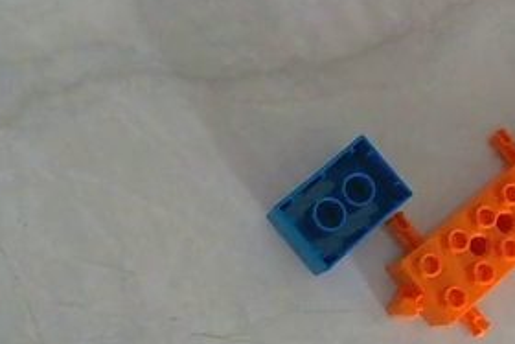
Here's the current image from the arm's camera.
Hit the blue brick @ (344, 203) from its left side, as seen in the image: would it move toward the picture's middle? no
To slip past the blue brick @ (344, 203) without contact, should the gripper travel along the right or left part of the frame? left
